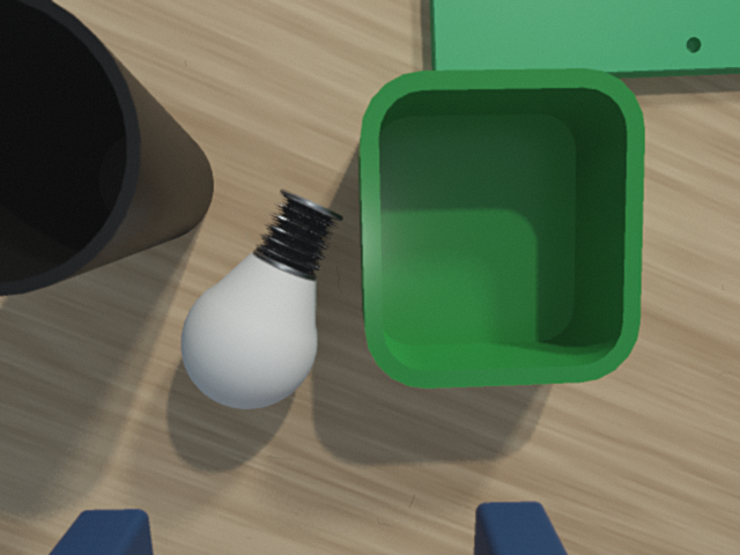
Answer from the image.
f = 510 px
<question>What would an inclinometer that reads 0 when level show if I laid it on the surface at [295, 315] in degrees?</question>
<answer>45 deg</answer>
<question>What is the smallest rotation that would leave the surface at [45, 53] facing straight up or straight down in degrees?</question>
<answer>84 deg</answer>
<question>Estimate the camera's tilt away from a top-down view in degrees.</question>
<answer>6 deg</answer>
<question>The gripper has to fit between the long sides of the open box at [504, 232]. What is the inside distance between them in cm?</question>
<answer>8.2 cm</answer>
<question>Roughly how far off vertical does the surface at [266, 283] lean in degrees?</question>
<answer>66 deg</answer>
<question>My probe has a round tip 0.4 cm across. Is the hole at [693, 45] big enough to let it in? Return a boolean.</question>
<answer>True</answer>
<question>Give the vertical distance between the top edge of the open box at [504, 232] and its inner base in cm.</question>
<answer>3.9 cm</answer>
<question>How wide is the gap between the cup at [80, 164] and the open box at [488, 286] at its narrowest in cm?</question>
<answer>5.4 cm</answer>
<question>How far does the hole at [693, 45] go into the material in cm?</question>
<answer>0.3 cm</answer>
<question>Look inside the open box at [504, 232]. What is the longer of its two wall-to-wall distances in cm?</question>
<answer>9.3 cm</answer>
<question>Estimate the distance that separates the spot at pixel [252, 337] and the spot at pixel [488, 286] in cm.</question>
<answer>9.9 cm</answer>
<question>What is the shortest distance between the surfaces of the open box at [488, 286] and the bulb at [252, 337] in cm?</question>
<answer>0.6 cm</answer>
